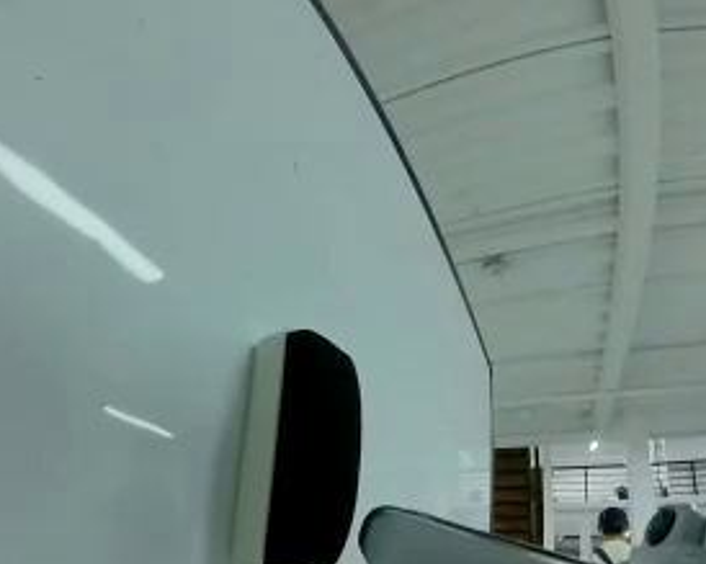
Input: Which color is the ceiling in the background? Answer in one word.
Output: White
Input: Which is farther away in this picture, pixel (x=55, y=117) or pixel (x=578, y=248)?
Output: pixel (x=578, y=248)
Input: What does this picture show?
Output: A close, tilted view of a shiny white board with a black and white eraser against it, and a large room with a white beamed ceiling behind.
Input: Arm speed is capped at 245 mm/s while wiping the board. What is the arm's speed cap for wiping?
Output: 245 mm/s
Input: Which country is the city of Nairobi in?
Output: Nairobi is in Kenya.
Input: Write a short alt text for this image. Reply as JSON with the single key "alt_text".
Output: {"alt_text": "A black and white eraser against a glossy whiteboard, with a white ceiling and a person in the background"}
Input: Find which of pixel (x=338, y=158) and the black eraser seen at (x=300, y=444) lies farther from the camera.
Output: pixel (x=338, y=158)
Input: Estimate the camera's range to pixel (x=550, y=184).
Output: approximately 187.0 cm
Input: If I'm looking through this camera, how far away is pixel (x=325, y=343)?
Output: approximately 18.6 cm
